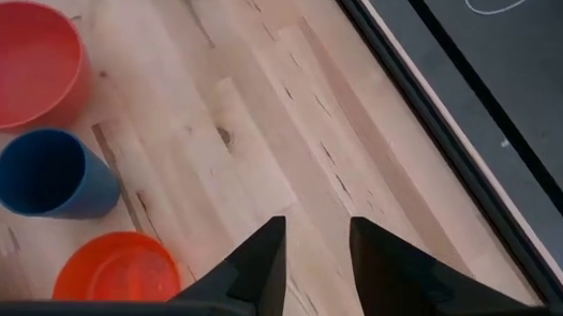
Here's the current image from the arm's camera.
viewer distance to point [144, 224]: 0.385 m
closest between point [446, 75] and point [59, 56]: point [59, 56]
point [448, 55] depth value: 1.617 m
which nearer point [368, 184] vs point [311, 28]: point [368, 184]
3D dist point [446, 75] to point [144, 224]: 1.568 m
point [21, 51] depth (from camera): 0.415 m
